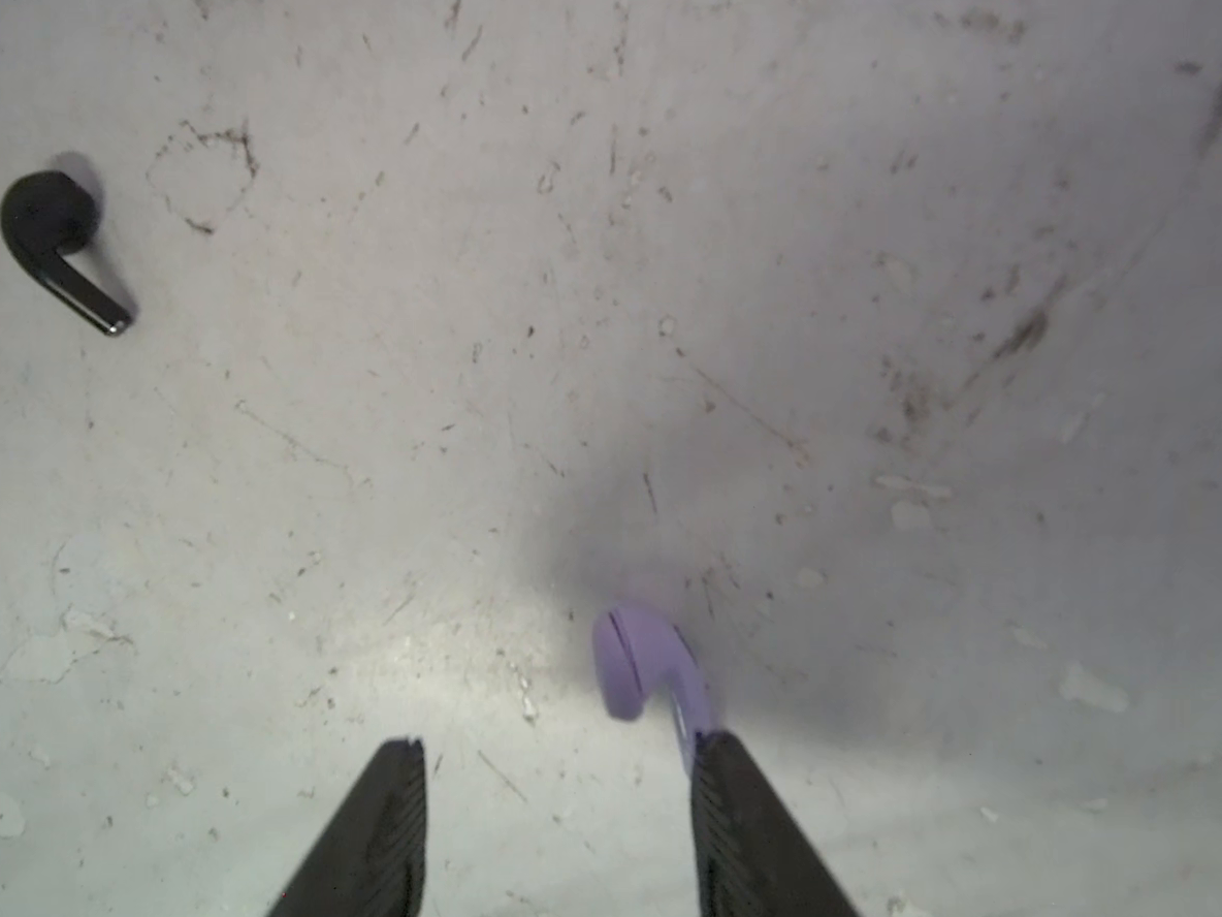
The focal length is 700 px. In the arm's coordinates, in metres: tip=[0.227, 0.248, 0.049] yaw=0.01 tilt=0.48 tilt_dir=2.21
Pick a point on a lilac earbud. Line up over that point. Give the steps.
Lilac earbud: pixel (641, 654)
Spot straight below the gripper: (596, 655)
Offset right in the image ≈ 0.008 m
Offset up in the image ≈ 0.002 m
Image right, in the arm's axes = (cos(yaw), sin(yaw)) = (cos(0.01), sin(0.01)) = (1.000, 0.010)
Image up, in the arm's axes = (-sin(yaw), cos(yaw)) = (-0.010, 1.000)
Move = offset right × image right + offset up × image up = 0.008 × (1.000, 0.010) + 0.002 × (-0.010, 1.000) = (0.008, 0.002) m
Goal = tip + move = (0.227, 0.248) + (0.008, 0.002) = (0.235, 0.250) m
Length of the move = √(0.008² + 0.002²) = 0.008 m
Already lined up (within 0.02 m)? 0.008 < 0.02, so yes
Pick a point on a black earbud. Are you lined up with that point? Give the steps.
Black earbud: pixel (50, 215)
Spot straight below the gripper: (596, 655)
Offset right in the image ≈ -0.107 m
Offset up in the image ≈ 0.076 m
Image right, in the arm's axes = (cos(yaw), sin(yaw)) = (cos(0.01), sin(0.01)) = (1.000, 0.010)
Image up, in the arm's axes = (-sin(yaw), cos(yaw)) = (-0.010, 1.000)
Move = offset right × image right + offset up × image up = -0.107 × (1.000, 0.010) + 0.076 × (-0.010, 1.000) = (-0.108, 0.075) m
Goal = tip + move = (0.227, 0.248) + (-0.108, 0.075) = (0.119, 0.323) m
Length of the move = √((-0.108)² + 0.075²) = 0.131 m
Lined up (within 0.02 m)? 0.131 ≥ 0.02, so no
